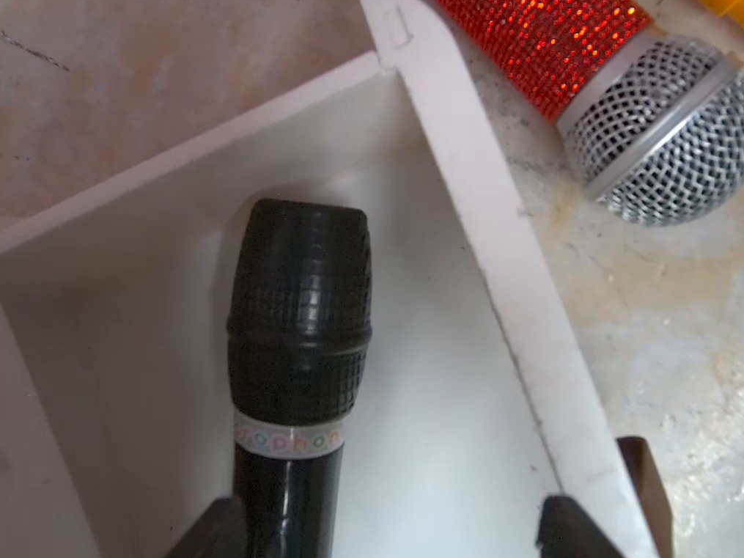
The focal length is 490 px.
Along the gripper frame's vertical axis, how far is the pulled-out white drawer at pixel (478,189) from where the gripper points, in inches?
Up 1.9 inches

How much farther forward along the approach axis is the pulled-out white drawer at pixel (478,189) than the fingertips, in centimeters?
4.1 centimeters

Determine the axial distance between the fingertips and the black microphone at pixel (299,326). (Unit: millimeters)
52 millimeters

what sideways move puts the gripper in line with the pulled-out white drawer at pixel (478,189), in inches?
Right 0.8 inches

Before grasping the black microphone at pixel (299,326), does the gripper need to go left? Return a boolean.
True

